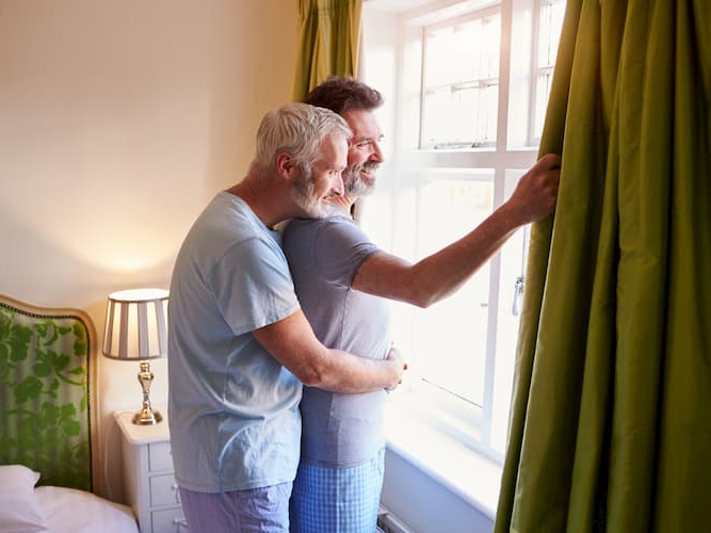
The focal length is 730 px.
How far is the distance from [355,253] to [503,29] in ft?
3.19

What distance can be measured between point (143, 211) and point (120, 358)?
59cm

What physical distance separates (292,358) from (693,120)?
2.69ft

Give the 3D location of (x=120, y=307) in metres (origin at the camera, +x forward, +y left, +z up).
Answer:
(2.62, 0.84, -0.15)

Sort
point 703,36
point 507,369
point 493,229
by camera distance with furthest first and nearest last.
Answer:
point 507,369 → point 493,229 → point 703,36

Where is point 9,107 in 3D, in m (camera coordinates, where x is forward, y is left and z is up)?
(2.61, 1.24, 0.57)

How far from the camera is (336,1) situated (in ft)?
8.57

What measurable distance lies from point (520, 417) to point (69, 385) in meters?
1.91

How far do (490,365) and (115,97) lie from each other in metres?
1.71

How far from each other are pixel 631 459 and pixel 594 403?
0.35ft

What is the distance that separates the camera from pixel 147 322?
2632mm

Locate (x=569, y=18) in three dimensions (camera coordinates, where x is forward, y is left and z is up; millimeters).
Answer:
(1354, -395, 457)

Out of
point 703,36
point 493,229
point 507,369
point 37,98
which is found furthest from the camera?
point 37,98

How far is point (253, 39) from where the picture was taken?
2972 mm

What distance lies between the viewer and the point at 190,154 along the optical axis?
9.56ft

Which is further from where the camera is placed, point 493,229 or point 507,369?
point 507,369

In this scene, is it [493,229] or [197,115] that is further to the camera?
[197,115]

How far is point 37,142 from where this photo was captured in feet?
8.73

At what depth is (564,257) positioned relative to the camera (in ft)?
4.18

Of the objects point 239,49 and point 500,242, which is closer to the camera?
point 500,242

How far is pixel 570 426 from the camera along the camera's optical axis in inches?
51.4

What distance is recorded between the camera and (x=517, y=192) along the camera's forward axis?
137 cm

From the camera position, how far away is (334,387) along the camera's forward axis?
1.52 m
